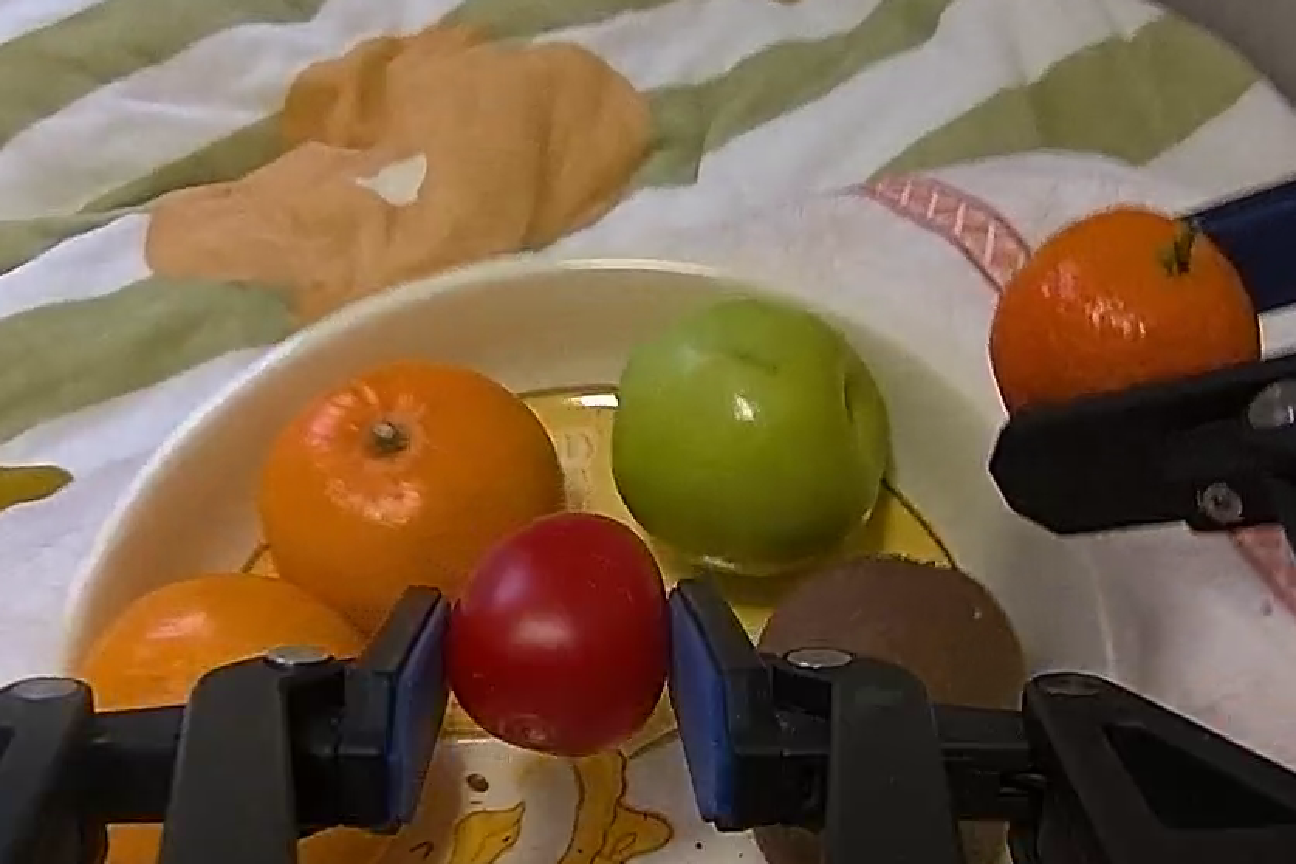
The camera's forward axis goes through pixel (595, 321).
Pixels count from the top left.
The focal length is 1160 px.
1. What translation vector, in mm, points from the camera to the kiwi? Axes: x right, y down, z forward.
(61, 44, 180)
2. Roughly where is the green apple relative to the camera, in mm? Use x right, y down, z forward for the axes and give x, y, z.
(33, 17, 205)
